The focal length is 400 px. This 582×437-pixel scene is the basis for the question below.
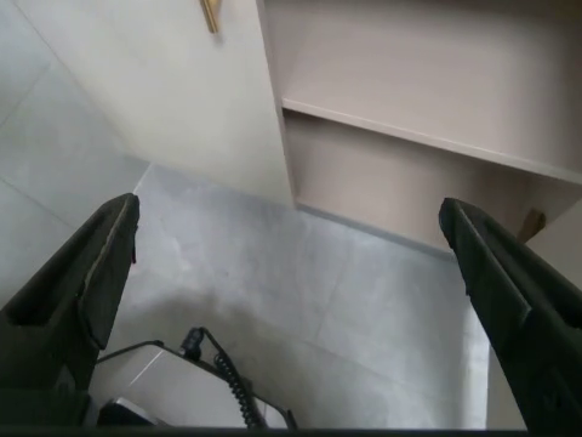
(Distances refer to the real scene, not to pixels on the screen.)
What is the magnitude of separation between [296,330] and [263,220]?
24.5cm

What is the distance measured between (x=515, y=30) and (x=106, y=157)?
75.9cm

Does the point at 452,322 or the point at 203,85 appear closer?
the point at 203,85

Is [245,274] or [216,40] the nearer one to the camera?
[216,40]

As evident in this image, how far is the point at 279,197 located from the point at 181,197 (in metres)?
0.286

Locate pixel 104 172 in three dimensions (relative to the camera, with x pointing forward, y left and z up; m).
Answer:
(0.831, 0.404, 0.099)

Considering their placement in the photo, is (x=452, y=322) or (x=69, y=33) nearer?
(x=69, y=33)

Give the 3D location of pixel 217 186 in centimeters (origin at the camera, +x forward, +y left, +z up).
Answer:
(90.9, 17.1, 7.5)

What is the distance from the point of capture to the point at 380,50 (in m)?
0.564

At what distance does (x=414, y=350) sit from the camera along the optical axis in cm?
74.4

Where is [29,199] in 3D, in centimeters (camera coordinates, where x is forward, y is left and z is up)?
(69.0, 47.9, 3.5)

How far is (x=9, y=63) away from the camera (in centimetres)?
57.1

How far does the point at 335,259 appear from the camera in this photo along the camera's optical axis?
0.822 meters

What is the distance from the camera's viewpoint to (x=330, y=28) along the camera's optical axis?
1.925ft

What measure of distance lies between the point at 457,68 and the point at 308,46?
0.675ft

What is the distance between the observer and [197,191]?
0.915m

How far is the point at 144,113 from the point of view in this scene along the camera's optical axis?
0.661 metres

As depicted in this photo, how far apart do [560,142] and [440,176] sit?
0.278 m

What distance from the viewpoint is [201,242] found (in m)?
0.885

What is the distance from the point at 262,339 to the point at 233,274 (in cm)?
14.9

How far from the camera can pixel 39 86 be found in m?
0.624
